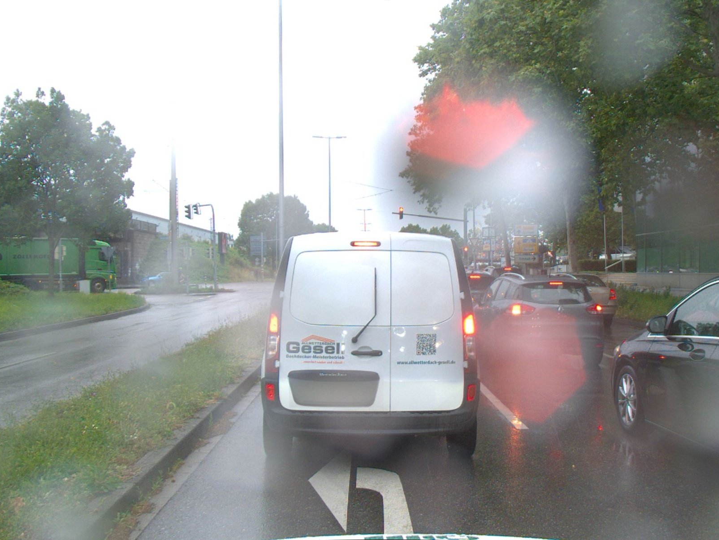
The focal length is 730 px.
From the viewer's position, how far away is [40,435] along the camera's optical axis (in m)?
5.48

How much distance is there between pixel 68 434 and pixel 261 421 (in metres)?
1.65

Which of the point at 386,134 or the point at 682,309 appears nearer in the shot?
the point at 386,134

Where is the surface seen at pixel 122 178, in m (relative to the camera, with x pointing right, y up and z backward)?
(-10.89, 4.02, -33.77)

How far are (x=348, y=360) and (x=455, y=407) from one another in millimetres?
874

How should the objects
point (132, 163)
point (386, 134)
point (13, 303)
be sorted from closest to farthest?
1. point (386, 134)
2. point (13, 303)
3. point (132, 163)

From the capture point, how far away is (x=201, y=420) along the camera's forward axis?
6.28 meters

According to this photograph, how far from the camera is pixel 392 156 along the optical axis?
549 cm

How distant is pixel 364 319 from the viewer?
548cm

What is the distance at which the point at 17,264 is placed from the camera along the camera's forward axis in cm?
5023

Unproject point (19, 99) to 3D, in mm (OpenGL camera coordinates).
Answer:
(-14714, 7033, -31853)

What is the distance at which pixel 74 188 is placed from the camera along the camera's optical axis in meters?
31.6

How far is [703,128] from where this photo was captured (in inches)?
694

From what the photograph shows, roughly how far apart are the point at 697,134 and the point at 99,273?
4494cm

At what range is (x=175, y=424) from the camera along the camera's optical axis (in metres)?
6.32

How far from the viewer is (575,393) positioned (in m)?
11.2

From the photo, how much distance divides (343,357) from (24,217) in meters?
30.7

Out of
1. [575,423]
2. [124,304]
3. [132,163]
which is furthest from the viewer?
[132,163]

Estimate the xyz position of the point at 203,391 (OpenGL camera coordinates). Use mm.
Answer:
(-1568, -1164, -7376)

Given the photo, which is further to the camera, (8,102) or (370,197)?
(8,102)

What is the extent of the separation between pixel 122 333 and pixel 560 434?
1332 cm

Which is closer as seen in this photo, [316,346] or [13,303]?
[316,346]

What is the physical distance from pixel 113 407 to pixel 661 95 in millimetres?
15380
